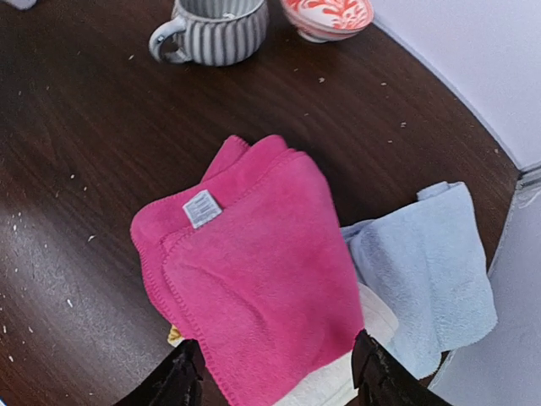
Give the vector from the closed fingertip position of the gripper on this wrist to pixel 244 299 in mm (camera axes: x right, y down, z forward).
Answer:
(-21, 8, 82)

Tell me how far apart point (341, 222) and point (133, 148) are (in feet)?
0.719

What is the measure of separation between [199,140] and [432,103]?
0.308 m

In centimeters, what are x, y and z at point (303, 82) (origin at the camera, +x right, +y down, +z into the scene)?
(3.3, -13.4, 30.4)

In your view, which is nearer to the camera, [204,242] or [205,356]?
[205,356]

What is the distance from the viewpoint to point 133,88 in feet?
0.879

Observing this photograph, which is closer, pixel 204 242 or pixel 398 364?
pixel 398 364

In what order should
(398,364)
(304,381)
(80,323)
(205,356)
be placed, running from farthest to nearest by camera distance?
1. (80,323)
2. (304,381)
3. (205,356)
4. (398,364)

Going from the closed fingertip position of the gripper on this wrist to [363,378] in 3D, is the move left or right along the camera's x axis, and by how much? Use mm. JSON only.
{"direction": "right", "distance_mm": 29}

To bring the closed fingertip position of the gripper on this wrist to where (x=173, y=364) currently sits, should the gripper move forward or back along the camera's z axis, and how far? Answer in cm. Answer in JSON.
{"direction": "back", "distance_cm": 2.0}

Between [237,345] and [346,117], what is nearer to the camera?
[237,345]

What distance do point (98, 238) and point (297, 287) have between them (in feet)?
0.622

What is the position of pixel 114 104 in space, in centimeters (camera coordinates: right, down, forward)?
(-17.0, -10.3, 26.1)

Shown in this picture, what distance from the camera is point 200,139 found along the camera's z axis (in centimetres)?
27.0

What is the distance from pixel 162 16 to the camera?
294mm

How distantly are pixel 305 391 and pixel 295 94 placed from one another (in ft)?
0.932

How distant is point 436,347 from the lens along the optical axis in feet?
0.729

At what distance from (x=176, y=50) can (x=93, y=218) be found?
19.4 cm

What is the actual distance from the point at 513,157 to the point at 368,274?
0.366 m

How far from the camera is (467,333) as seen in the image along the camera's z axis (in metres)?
0.230

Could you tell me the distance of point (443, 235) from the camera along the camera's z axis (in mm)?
252

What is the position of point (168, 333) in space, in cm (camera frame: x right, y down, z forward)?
(-9.5, 11.9, 22.7)

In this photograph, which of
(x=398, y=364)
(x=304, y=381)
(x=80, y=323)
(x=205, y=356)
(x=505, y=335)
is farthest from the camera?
(x=505, y=335)

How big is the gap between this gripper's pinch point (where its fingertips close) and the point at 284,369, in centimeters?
7.8

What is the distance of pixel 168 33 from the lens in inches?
8.53

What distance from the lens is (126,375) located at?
0.210 meters

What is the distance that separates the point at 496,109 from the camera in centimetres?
33.9
